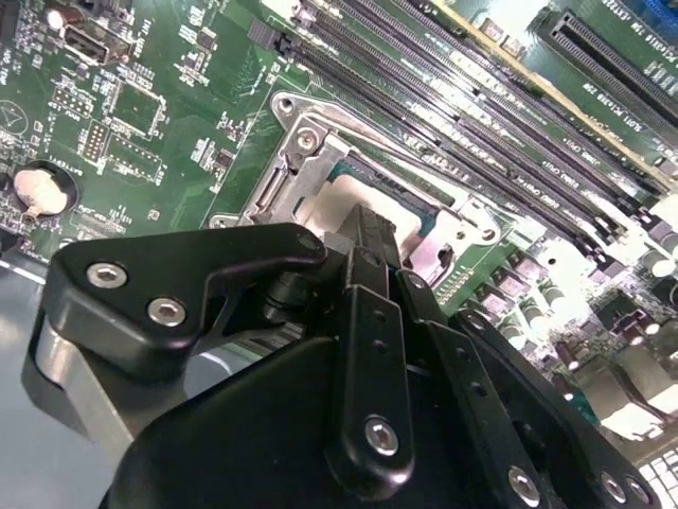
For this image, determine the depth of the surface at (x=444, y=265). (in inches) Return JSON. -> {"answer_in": 7.0}
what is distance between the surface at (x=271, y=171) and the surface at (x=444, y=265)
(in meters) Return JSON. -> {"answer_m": 0.081}
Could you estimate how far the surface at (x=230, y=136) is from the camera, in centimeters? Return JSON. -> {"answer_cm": 15.7}
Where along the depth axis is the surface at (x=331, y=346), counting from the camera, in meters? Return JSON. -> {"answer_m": 0.089}
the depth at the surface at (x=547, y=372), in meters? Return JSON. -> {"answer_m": 0.213}
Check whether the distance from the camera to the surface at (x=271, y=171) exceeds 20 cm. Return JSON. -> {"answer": false}
